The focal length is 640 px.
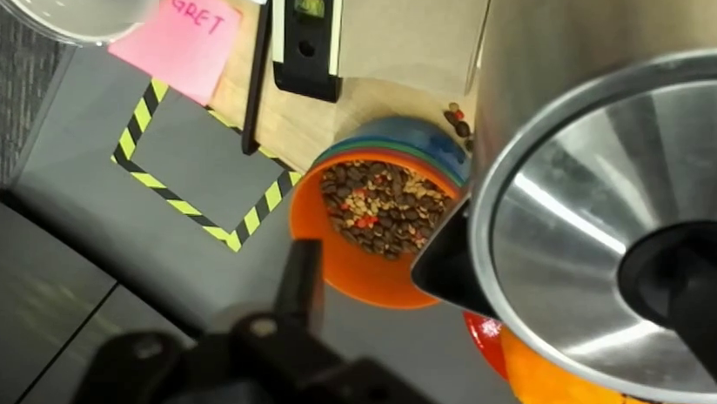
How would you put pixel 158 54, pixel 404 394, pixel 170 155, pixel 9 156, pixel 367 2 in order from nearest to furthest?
1. pixel 404 394
2. pixel 367 2
3. pixel 158 54
4. pixel 170 155
5. pixel 9 156

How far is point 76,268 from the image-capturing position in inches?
94.08

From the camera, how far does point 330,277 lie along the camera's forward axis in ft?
1.428

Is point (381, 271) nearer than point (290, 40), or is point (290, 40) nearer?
point (290, 40)

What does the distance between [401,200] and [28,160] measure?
6.974 ft

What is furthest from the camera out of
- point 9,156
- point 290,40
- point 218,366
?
point 9,156

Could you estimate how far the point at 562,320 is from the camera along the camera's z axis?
184mm

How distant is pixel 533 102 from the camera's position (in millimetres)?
158

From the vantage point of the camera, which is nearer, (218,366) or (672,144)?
(218,366)

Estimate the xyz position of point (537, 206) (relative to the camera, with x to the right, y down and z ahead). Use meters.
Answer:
(0.047, 0.001, 0.166)

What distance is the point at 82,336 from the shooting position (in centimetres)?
229.4

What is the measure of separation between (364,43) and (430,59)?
0.136ft

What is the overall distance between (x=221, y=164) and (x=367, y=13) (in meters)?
1.625

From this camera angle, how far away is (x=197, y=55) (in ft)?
1.457

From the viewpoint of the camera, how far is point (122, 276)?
2439 millimetres

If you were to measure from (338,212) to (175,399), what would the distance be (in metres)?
0.339

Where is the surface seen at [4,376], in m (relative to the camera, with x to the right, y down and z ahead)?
(-1.120, 0.554, 2.078)

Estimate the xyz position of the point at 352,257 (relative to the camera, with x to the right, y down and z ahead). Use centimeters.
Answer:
(-0.4, 3.9, 45.1)

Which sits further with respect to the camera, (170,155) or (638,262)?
(170,155)

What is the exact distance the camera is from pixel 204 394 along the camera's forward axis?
0.359ft

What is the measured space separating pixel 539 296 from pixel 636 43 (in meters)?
0.075

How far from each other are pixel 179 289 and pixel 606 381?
231.6 centimetres

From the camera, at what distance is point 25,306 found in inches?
87.60
